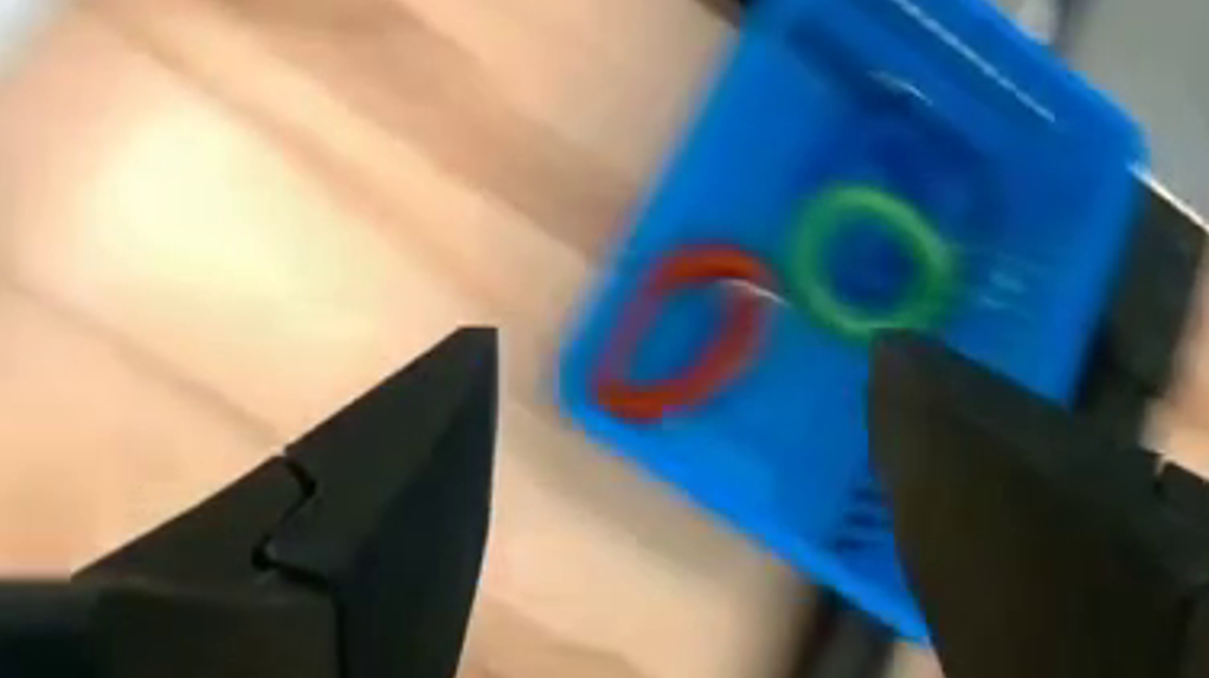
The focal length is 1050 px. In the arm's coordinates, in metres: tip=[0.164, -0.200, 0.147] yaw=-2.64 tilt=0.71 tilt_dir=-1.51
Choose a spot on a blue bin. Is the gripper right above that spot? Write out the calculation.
Blue bin: pixel (860, 265)
Where the gripper would land: (399, 440)
Offset right in the picture ≈ 0.129 m
Offset up in the picture ≈ 0.051 m
Picture right, in the arm's axes = (cos(yaw), sin(yaw)) = (cos(-2.64), sin(-2.64)) = (-0.877, -0.481)
Picture up, in the arm's axes = (-sin(yaw), cos(yaw)) = (0.481, -0.877)
Move = offset right × picture right + offset up × picture up = 0.129 × (-0.877, -0.481) + 0.051 × (0.481, -0.877) = (-0.089, -0.107) m
Target = tip + move = (0.164, -0.200) + (-0.089, -0.107) = (0.075, -0.307) m
Distance to move = √((-0.089)² + (-0.107)²) = 0.139 m
Lined up (within 0.02 m)? 0.139 ≥ 0.02, so no
